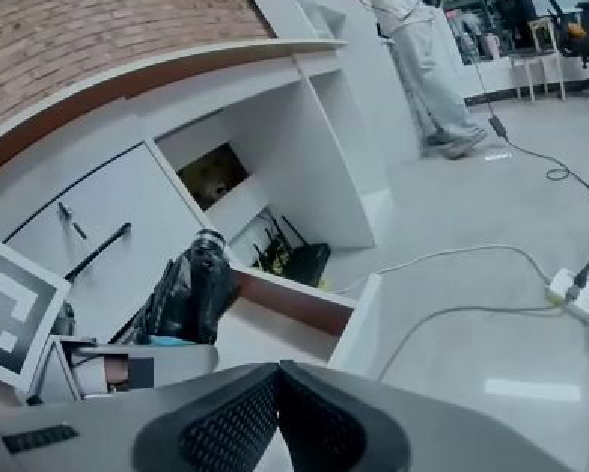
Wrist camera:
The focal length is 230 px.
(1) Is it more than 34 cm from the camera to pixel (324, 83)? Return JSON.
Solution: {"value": true}
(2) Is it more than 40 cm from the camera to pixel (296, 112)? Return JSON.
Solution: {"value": true}
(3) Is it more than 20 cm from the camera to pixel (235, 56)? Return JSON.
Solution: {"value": true}
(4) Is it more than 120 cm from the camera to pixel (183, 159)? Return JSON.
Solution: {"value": false}
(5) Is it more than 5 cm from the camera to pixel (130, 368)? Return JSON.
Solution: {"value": true}
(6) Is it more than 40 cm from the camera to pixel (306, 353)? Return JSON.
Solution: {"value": false}
